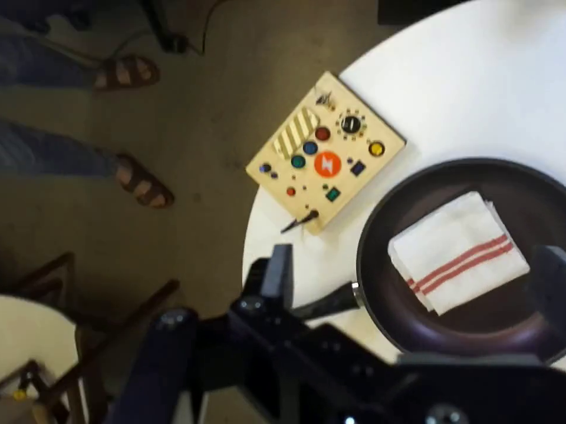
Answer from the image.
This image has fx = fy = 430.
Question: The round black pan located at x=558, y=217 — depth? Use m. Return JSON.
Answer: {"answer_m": 0.575}

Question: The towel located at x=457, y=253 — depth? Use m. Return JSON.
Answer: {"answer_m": 0.601}

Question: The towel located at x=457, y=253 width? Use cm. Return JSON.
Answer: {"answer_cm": 15.7}

